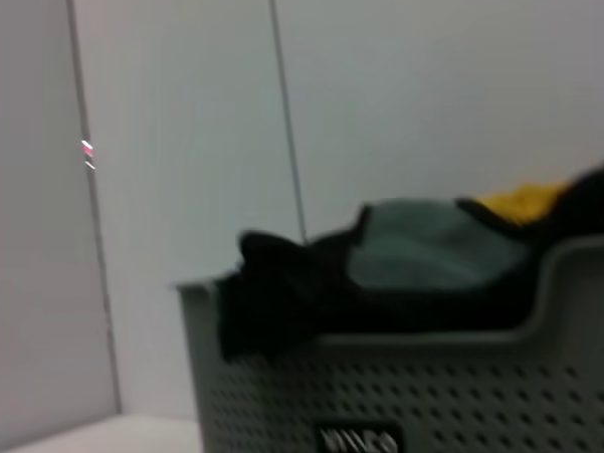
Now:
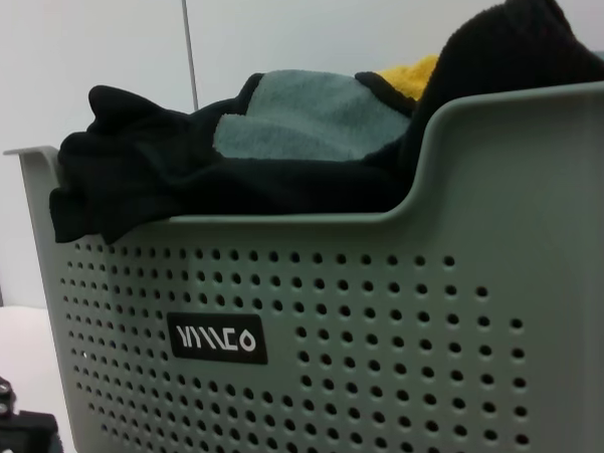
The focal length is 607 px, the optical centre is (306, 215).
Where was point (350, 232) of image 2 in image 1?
[478, 347]
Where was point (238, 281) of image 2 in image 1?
[378, 392]
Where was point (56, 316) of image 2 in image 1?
[206, 425]
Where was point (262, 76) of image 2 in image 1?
[372, 208]
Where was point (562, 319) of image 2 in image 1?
out of view
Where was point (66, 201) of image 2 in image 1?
[232, 328]
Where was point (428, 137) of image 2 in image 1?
[542, 269]
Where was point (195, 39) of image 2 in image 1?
[300, 172]
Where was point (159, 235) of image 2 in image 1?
[306, 352]
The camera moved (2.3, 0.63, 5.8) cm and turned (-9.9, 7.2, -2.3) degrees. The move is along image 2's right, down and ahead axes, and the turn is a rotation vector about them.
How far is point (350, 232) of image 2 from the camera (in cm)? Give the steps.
Match in image 1: (478, 347)
Lens distortion: small
With the camera's turn undone = (478, 347) rotated by (9.9, -7.2, 2.3) degrees = (392, 243)
Disparity in x = 392 - 350 = 42 px
Pixels from centre = 392 - 306 = 86 px
Depth = (focal length * move right - pixels from centre * move ahead) / disparity = (607 * 2.3 - 86 * 5.8) / 42 = (1396.1 - 498.8) / 42 = 897.3 / 42 = 21.4 cm
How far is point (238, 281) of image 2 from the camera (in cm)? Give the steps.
Match in image 1: (378, 392)
Lens distortion: small
With the camera's turn undone = (378, 392) rotated by (9.9, -7.2, 2.3) degrees = (295, 283)
Disparity in x = 295 - 238 = 57 px
Pixels from centre = 295 - 306 = -11 px
Depth = (focal length * move right - pixels from centre * move ahead) / disparity = (607 * 2.3 - (-11) * 5.8) / 57 = (1396.1 - (-63.8)) / 57 = 1459.9 / 57 = 25.6 cm
